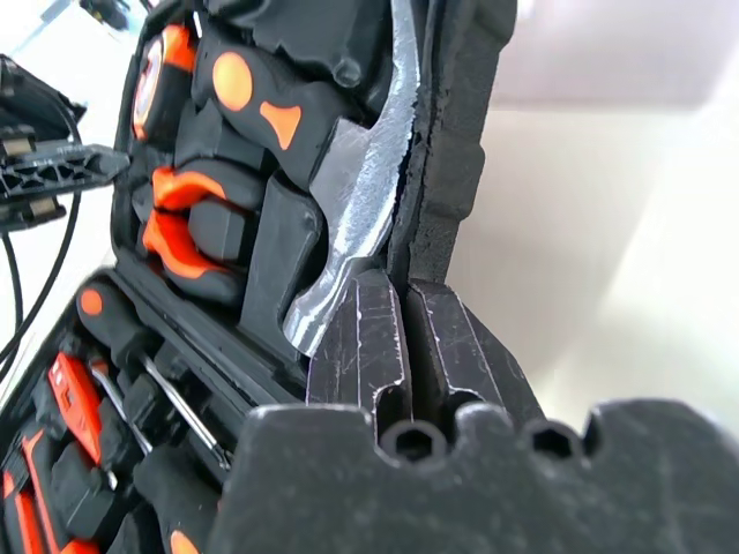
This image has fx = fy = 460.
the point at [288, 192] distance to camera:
13.6 cm
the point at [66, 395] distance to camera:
23.7 cm
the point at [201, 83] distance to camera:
17.7 cm
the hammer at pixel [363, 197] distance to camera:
10.9 cm
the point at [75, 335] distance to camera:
25.8 cm
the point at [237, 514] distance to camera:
4.2 cm
